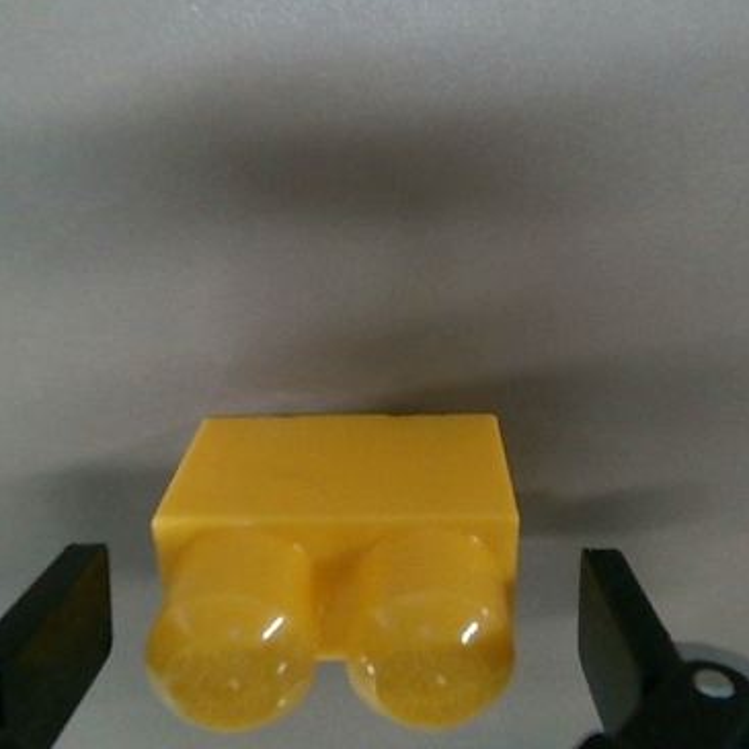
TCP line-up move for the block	Right by 0.1 inches / up by 0.7 inches
